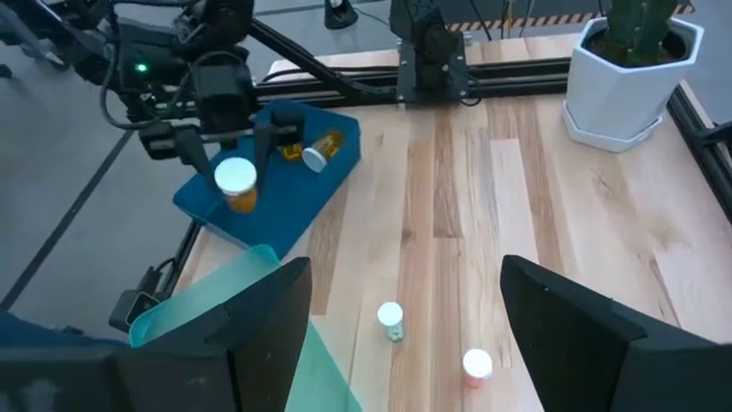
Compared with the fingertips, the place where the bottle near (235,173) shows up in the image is higher.
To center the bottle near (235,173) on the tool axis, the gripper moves 167 millimetres left and 58 millimetres down.
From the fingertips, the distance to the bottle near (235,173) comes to 362 millimetres.
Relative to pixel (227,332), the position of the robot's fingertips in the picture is higher.
